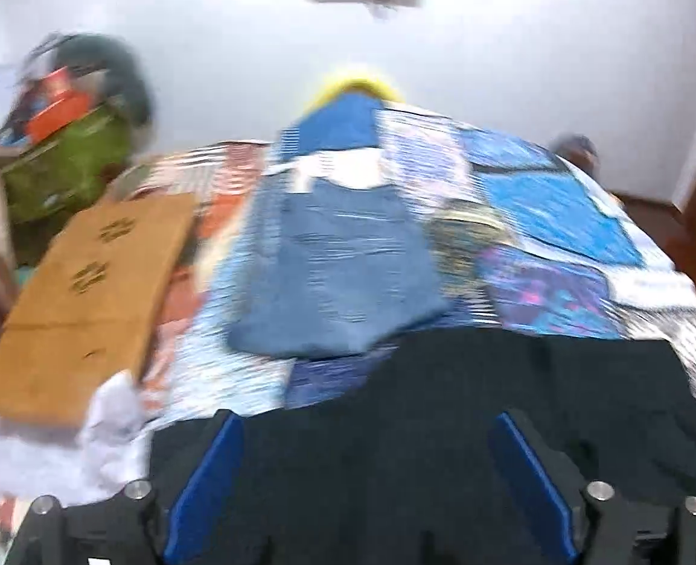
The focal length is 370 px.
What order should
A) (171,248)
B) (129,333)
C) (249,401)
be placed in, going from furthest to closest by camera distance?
(171,248), (129,333), (249,401)

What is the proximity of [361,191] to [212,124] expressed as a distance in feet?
3.856

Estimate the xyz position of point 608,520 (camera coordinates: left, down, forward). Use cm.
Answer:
(-5.2, 4.6, 4.9)

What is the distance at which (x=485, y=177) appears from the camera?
25.83 inches

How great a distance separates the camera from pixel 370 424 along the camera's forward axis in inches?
9.40

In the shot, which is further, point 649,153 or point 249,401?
point 649,153

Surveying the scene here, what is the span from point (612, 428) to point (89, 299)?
67.5 cm

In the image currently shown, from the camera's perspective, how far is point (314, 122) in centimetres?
75.0

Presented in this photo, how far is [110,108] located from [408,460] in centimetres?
163.9

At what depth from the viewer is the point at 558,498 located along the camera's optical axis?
0.195 ft

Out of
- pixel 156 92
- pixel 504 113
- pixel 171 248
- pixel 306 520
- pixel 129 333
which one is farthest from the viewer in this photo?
pixel 504 113

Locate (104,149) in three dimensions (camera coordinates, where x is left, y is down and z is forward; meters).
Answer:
(0.961, -0.544, 1.170)

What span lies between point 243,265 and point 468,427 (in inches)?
15.04

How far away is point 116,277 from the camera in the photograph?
20.78 inches

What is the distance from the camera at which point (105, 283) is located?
0.518 metres

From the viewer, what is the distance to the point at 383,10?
3.802ft

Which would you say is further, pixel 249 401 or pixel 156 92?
pixel 156 92

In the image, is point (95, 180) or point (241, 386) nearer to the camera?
point (241, 386)

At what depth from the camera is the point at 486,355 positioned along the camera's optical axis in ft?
0.836

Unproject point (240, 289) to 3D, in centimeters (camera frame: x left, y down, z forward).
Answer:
(13.4, 0.7, 45.1)

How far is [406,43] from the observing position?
4.125ft

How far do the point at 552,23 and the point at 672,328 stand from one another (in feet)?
4.871

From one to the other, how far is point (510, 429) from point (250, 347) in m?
0.313
